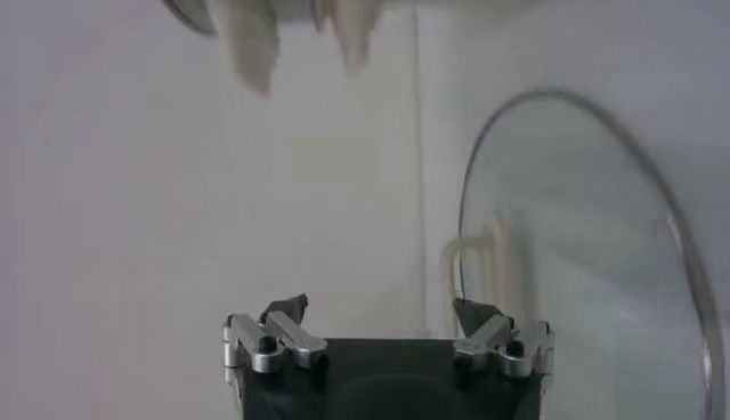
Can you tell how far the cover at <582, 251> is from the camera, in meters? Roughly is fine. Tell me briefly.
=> The range from the camera to the cover at <582, 251> is 0.22 m.
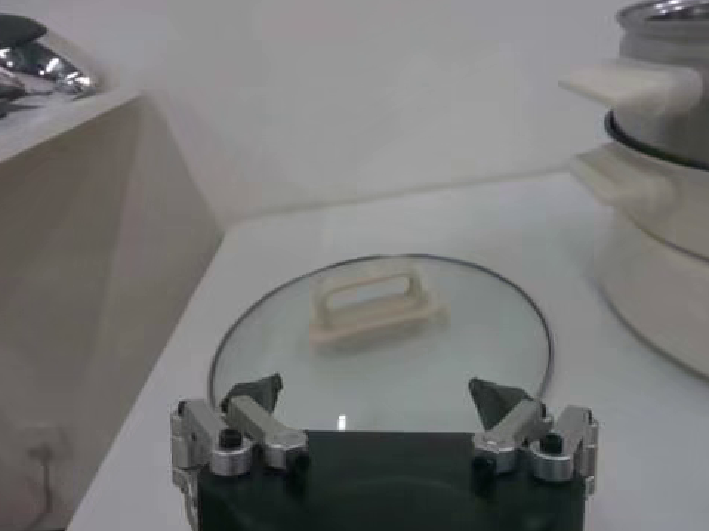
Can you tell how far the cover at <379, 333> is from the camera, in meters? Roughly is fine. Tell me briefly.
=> The range from the camera to the cover at <379, 333> is 0.42 m.
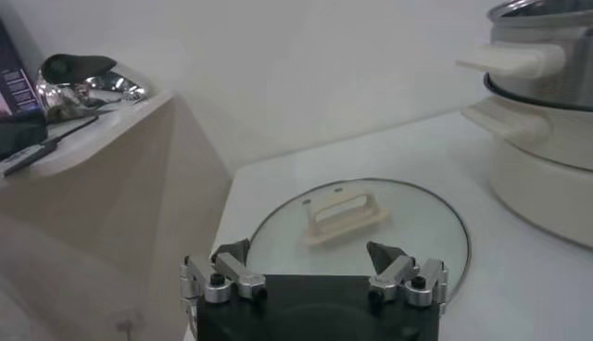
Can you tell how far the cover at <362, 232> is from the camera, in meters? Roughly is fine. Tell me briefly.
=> The range from the camera to the cover at <362, 232> is 0.40 m.
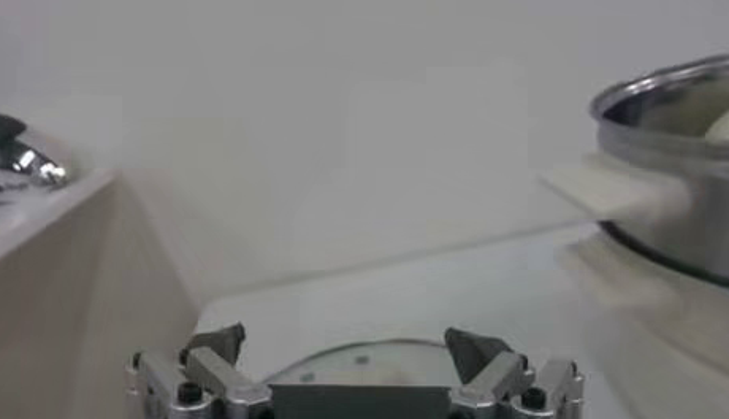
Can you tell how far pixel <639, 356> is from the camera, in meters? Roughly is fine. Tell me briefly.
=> The range from the camera to pixel <639, 356> is 0.36 m.
